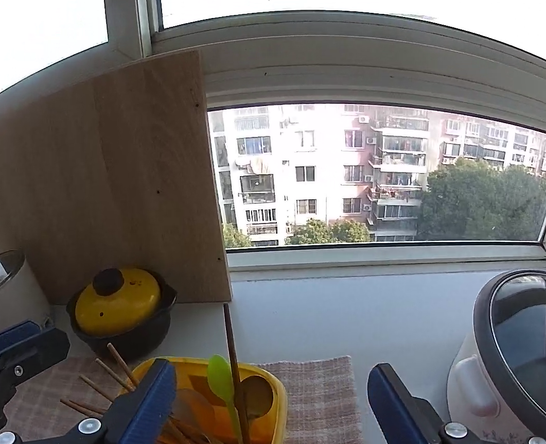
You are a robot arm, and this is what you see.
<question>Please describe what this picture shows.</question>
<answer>The picture shows a kitchen surface by a window, with a lidded pot, a container of utensils, a wooden board and a white appliance, and apartment buildings and trees outside.</answer>
<question>Looking at this photo, what's the depth of the spot at pixel [353, 119]? I need it in centimetres. Reply in plain English.</question>
<answer>The camera sees the spot at pixel [353, 119] at a depth of 52.3 centimetres.</answer>
<question>Tell me whether the yellow-lidded black pot @ [122, 312] is closer to the camera than the leaning wooden board @ [102, 178].</question>
<answer>yes</answer>
<question>Which is at a greater distance from the camera, the green spoon @ [223, 379] or the spot at pixel [261, 13]? Reply in plain English.</question>
<answer>Out of the green spoon @ [223, 379] and the spot at pixel [261, 13], the one further from the camera is the spot at pixel [261, 13].</answer>
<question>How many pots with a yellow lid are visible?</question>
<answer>There is one pot with a yellow lid.</answer>
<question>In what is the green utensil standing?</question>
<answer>The green utensil is standing in a yellow container.</answer>
<question>Work out whether the point @ [259, 397] or the spot at pixel [244, 359] is the more distant one. Reply in plain English.</question>
<answer>Checking the point @ [259, 397] against the spot at pixel [244, 359], the farther from the camera turns out to be the spot at pixel [244, 359].</answer>
